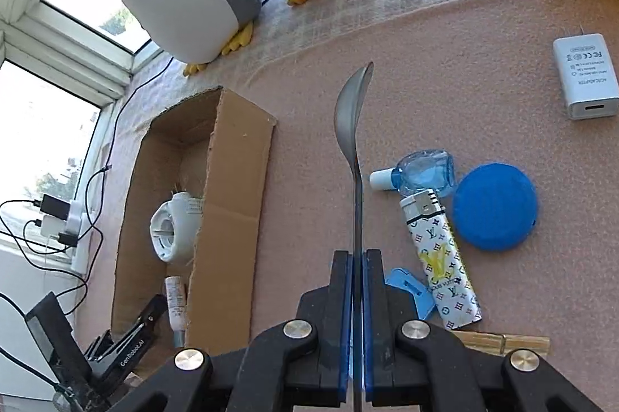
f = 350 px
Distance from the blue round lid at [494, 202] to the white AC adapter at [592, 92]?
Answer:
Around 8.5 cm.
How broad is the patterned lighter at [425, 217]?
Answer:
Around 2.1 cm.
